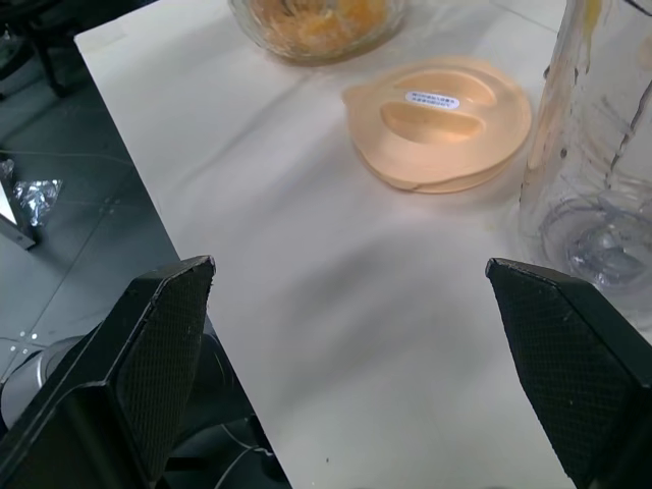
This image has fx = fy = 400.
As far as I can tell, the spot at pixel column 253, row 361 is 23.2 cm from the camera.
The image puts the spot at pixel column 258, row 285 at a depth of 26.0 cm.
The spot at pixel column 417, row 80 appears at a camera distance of 31.2 cm.
